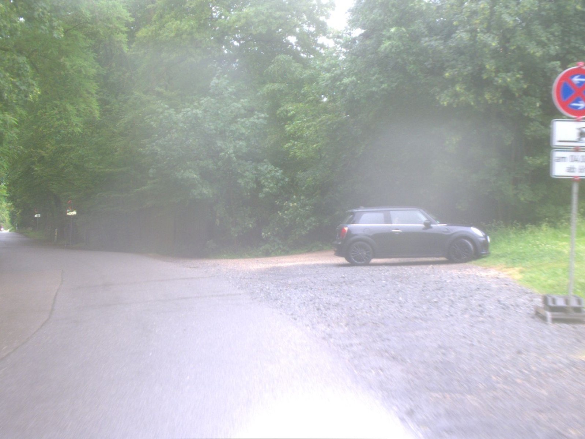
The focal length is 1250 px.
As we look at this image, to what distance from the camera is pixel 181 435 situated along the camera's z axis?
8260 millimetres

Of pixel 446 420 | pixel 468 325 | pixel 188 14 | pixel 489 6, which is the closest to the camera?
pixel 446 420

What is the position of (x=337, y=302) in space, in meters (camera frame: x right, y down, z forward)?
(0.72, 1.31, 19.93)

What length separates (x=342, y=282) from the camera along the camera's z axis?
82.2 feet

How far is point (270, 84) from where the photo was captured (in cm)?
4649

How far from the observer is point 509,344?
13.0 metres

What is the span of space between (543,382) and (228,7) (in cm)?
3785

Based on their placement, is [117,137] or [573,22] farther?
[117,137]

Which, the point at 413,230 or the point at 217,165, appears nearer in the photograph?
the point at 413,230

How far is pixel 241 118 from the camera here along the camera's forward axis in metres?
42.1

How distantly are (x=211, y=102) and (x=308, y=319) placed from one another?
101 feet

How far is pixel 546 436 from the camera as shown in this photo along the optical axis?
27.0ft

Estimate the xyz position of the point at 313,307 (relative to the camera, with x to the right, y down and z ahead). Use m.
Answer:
(0.32, 1.33, 19.02)

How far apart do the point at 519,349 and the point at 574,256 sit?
45.1 feet

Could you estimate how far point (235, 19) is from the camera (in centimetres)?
4576

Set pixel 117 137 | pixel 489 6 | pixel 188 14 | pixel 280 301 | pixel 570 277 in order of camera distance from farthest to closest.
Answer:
pixel 117 137 → pixel 188 14 → pixel 489 6 → pixel 570 277 → pixel 280 301

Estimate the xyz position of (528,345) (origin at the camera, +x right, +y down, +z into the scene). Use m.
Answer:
(2.43, 1.28, 12.96)

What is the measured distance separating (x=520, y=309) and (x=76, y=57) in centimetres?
2215

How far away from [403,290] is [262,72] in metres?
26.9

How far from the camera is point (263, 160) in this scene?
44594 millimetres

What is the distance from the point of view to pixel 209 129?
139 ft

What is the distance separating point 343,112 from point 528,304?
87.9ft

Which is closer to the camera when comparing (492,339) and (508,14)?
(492,339)
